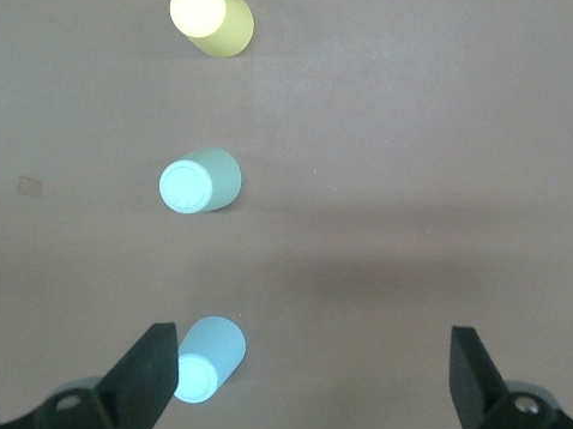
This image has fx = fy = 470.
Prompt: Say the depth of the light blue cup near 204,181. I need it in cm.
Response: 47.4 cm

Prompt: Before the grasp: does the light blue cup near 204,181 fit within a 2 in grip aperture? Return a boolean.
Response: False

